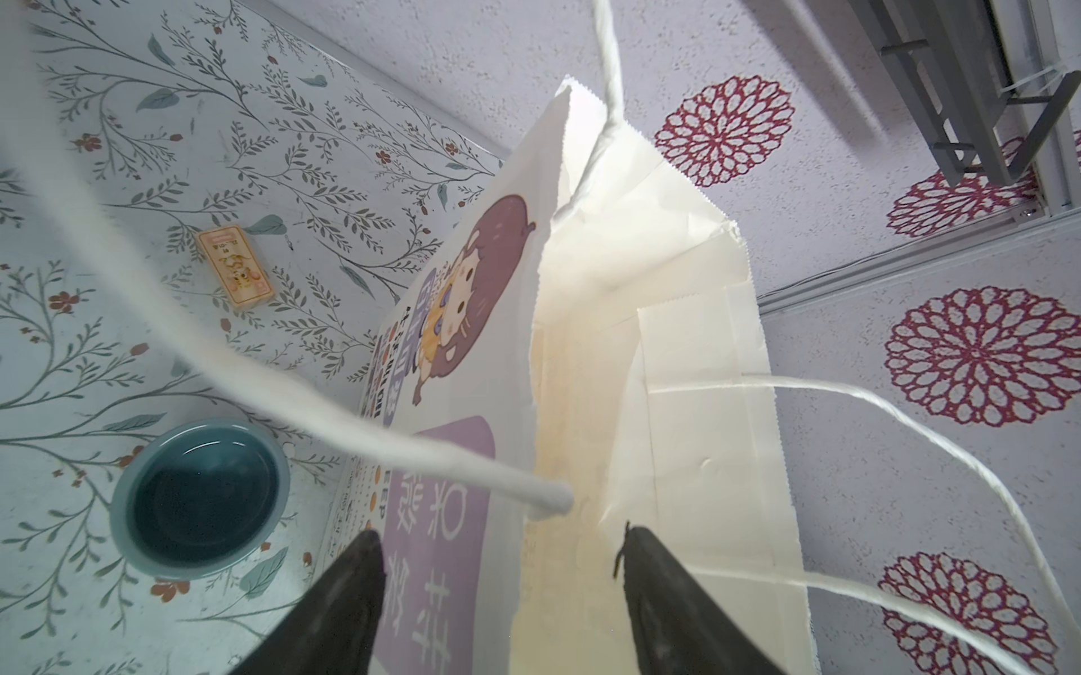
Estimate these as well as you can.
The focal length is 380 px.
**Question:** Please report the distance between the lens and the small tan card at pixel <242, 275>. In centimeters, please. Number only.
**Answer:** 28.9

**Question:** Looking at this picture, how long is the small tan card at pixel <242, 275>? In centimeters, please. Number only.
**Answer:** 6.1

